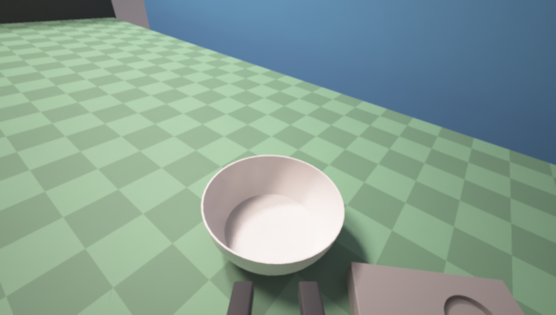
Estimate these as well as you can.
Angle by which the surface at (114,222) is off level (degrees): 0
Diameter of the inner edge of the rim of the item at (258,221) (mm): 114
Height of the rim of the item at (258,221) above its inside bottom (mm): 41
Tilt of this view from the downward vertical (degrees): 53
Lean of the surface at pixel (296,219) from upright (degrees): 90
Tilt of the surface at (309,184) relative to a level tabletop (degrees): 71
